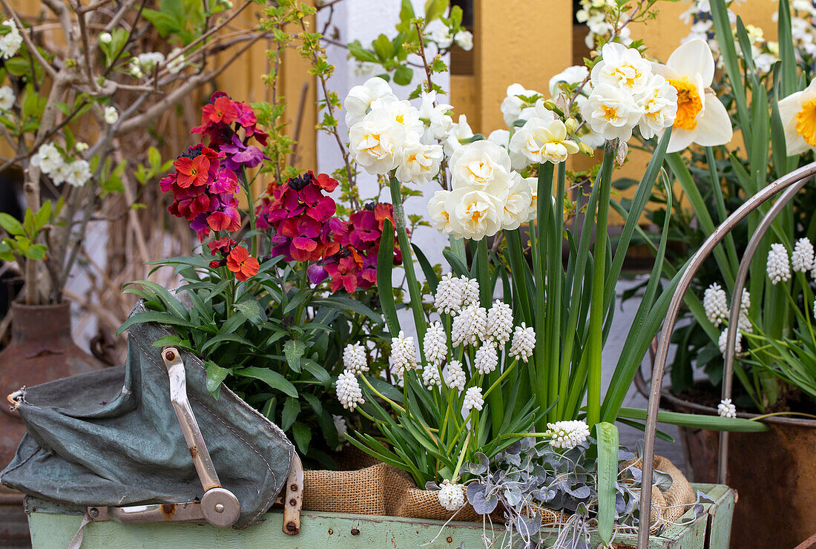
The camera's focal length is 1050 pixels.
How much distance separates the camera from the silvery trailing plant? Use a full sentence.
Relative to the camera, the silvery trailing plant sits at a depth of 837 mm.
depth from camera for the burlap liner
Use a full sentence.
The z-distance from the camera to the burlap liner is 849 mm.
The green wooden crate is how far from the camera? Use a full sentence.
The z-distance from the camera to the green wooden crate is 853 mm.
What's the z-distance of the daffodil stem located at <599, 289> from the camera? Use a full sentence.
By my estimate, the daffodil stem located at <599, 289> is 862 mm from the camera.
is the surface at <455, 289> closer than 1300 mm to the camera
yes
